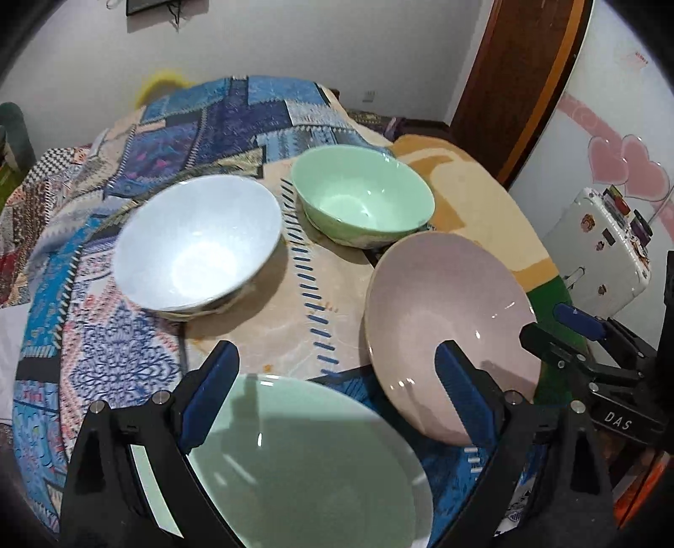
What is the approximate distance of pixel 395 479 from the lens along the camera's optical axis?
4.57 inches

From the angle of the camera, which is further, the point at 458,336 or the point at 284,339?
the point at 458,336

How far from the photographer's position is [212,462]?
0.117 meters

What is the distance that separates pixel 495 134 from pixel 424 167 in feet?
5.941

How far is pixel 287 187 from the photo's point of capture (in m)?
0.270

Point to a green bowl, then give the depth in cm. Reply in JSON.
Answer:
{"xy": [362, 194], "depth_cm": 29.0}

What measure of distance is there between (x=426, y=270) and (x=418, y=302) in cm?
2.7

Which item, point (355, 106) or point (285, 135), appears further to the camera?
point (355, 106)

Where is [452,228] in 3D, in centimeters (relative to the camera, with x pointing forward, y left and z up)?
(27.4, -13.2, 5.1)

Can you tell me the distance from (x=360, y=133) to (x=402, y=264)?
0.378 metres

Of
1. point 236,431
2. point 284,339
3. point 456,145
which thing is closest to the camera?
point 236,431

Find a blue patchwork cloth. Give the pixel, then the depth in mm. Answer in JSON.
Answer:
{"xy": [127, 337], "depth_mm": 160}

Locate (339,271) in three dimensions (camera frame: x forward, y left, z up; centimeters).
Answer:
(22.0, -0.1, 0.1)

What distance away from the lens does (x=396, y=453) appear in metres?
0.125

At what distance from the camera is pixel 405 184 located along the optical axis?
0.894ft

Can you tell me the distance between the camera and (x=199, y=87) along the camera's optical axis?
0.492 meters

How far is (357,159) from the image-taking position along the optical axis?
28.1 centimetres

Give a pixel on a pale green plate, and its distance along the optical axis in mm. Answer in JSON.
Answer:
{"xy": [303, 464], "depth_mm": 126}

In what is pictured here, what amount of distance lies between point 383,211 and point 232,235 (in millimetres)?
162

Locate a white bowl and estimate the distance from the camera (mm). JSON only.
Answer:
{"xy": [198, 245], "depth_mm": 217}

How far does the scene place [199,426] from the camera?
0.066 meters
